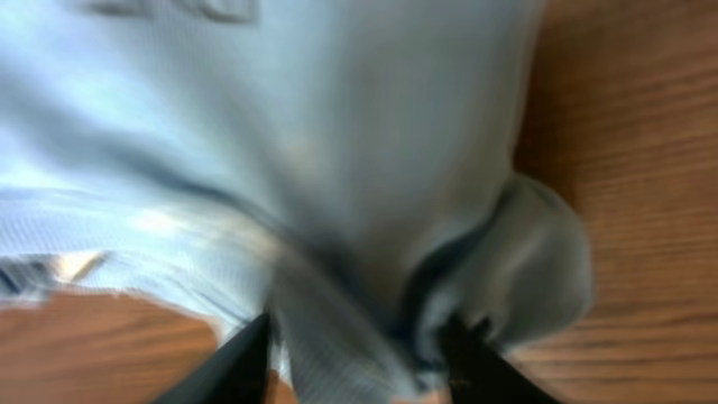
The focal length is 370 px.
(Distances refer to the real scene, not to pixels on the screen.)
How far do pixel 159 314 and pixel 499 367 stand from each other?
175mm

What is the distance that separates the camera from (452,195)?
107 mm

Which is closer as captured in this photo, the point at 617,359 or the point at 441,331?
the point at 441,331

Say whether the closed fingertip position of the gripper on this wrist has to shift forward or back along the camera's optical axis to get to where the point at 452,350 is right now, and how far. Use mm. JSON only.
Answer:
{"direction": "back", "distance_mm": 17}

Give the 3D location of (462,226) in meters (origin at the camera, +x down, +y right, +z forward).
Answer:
(0.008, 0.032, 0.109)

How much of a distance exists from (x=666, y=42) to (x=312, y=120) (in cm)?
9.2

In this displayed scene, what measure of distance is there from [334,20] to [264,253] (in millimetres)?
75

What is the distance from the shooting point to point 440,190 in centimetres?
10.8

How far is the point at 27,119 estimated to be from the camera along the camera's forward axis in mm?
131

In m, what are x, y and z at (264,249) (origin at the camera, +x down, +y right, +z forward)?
(0.017, -0.031, 0.124)

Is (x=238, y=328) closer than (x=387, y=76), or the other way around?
(x=387, y=76)

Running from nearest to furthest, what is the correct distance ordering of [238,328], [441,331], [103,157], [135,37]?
[441,331] → [135,37] → [103,157] → [238,328]

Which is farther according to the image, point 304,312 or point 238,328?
point 238,328

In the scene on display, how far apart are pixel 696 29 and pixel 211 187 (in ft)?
0.461

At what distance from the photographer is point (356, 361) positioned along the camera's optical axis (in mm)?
114

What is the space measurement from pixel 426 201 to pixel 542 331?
63 millimetres

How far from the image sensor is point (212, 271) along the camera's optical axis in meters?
0.135

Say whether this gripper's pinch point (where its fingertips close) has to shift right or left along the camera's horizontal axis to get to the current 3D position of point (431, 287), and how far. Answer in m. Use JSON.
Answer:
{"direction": "right", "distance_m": 0.023}

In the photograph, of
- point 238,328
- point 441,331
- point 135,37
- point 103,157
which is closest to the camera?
point 441,331

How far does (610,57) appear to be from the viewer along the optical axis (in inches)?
3.61

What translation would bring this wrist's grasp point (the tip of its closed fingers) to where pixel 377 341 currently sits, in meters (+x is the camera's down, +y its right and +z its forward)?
(0.009, 0.007, 0.019)

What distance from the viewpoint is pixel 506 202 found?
0.106 meters

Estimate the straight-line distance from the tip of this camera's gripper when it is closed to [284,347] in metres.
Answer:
0.033

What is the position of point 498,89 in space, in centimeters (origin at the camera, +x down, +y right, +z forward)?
(-3.0, 3.8, 9.8)

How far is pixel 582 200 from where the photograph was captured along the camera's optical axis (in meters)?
0.108

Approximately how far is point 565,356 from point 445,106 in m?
0.103

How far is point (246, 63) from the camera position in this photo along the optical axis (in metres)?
0.106
